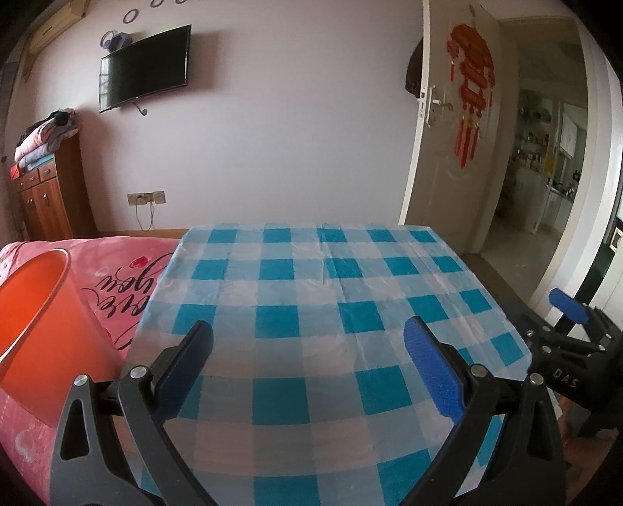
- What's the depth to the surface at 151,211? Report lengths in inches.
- Somewhere near 57.7 in.
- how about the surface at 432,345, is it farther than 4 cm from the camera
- Yes
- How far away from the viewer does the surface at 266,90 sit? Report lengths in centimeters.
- Close to 112.1 cm.
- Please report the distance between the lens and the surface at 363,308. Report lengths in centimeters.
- The depth is 33.1 cm.
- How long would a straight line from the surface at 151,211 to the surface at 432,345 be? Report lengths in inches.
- They're about 73.3 in apart.
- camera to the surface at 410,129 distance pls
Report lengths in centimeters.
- Around 127.6 cm.
